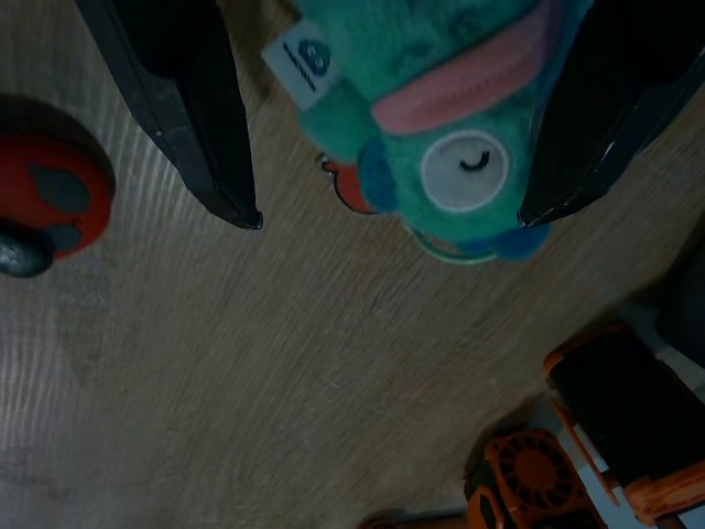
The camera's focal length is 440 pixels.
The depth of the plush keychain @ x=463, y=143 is 112 millimeters.
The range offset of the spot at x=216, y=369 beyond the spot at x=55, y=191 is 89 millimeters.
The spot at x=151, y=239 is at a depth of 157 millimeters.
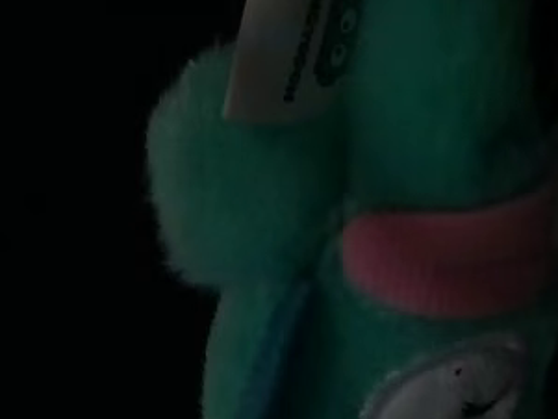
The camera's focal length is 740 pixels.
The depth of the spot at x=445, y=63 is 83 millimeters.
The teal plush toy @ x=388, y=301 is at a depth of 91 millimeters.
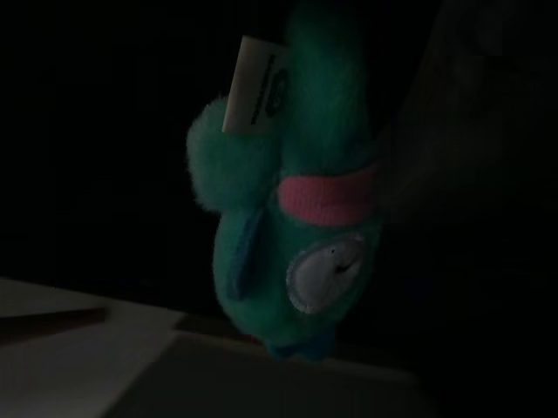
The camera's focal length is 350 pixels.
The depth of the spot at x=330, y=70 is 81 millimeters.
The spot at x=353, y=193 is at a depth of 98 millimeters.
